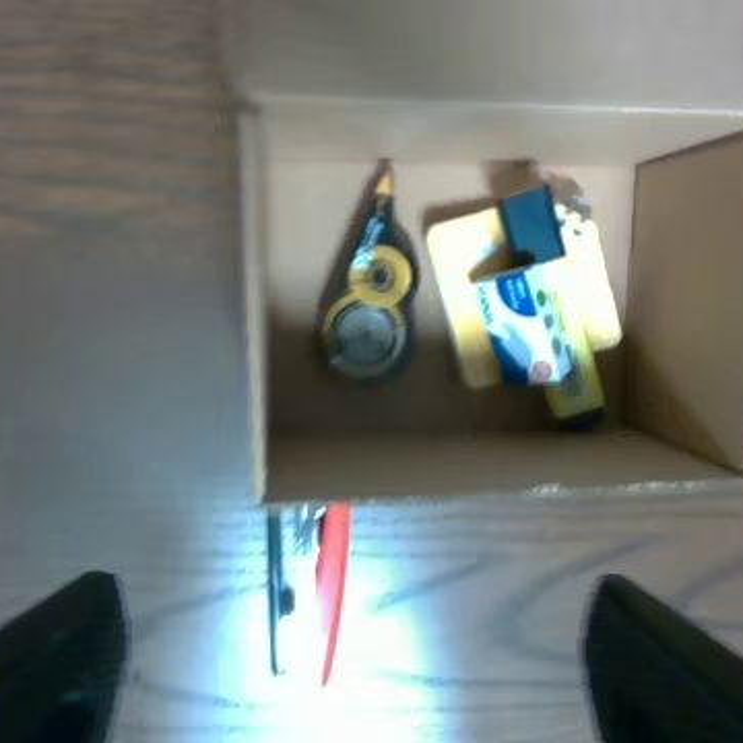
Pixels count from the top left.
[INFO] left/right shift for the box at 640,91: 0.098 m right
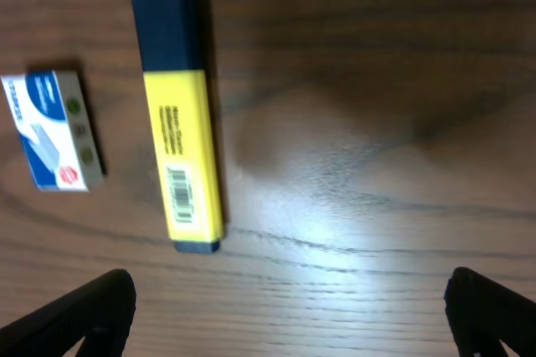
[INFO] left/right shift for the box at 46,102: 0.105 m left
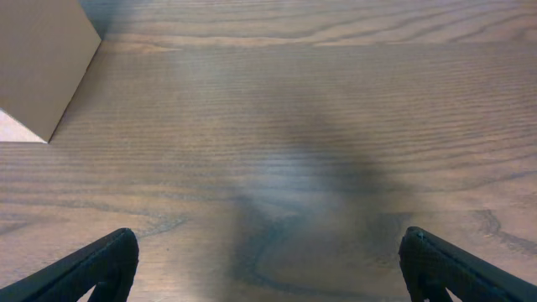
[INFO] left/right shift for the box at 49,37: 0.178 m left
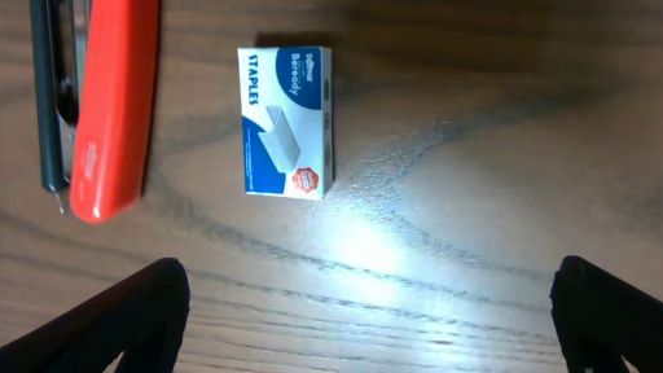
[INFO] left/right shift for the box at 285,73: 0.027 m left
